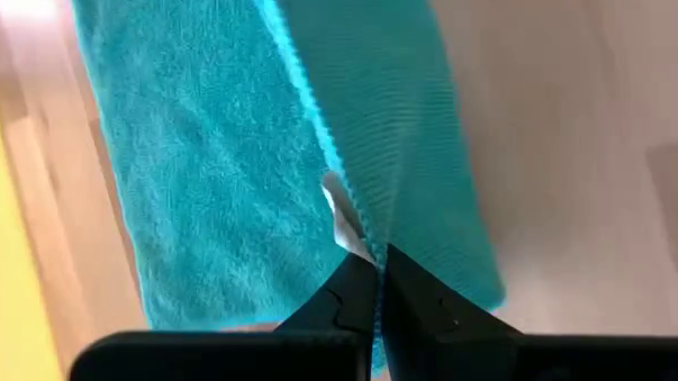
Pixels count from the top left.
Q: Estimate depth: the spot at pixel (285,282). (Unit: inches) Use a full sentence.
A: Looking through the camera, the spot at pixel (285,282) is about 7.3 in away.
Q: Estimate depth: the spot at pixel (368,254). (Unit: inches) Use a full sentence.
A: Looking through the camera, the spot at pixel (368,254) is about 3.7 in away.
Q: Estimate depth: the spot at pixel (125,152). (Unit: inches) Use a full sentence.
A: Looking through the camera, the spot at pixel (125,152) is about 8.3 in away.
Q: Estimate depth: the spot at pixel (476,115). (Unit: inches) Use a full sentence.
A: Looking through the camera, the spot at pixel (476,115) is about 6.2 in away.
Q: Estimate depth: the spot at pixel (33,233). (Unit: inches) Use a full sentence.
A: Looking through the camera, the spot at pixel (33,233) is about 9.4 in away.
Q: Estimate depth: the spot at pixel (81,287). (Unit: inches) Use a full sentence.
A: Looking through the camera, the spot at pixel (81,287) is about 9.1 in away.
